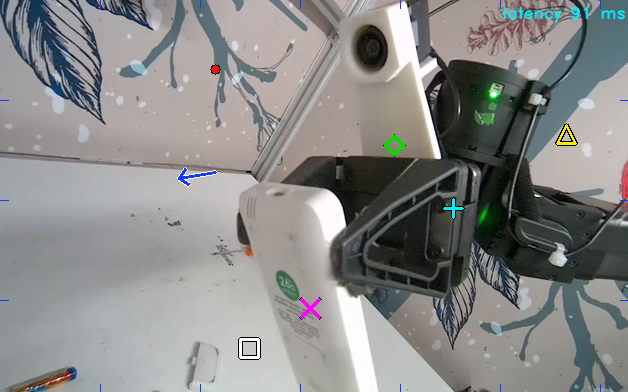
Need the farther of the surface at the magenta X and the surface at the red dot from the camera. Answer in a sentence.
Between the surface at the magenta X and the surface at the red dot, the more distant from the lens is the surface at the red dot.
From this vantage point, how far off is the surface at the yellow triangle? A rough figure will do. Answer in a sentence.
The surface at the yellow triangle has a depth from the camera of 0.60 m.
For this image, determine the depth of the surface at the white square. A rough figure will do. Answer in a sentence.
The surface at the white square sits 0.41 m from the camera.
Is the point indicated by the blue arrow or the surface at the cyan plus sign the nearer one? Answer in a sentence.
Between the point indicated by the blue arrow and the surface at the cyan plus sign, the one that comes first in depth is the surface at the cyan plus sign.
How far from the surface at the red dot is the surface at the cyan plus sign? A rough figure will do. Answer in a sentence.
The distance from the surface at the cyan plus sign to the surface at the red dot is 0.60 m.
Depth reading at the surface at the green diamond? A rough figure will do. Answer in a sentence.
The distance from the camera to the surface at the green diamond is 0.19 m.
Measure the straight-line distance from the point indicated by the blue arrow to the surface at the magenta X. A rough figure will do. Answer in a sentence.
The surface at the magenta X lies at a distance from the point indicated by the blue arrow of about 0.57 m.
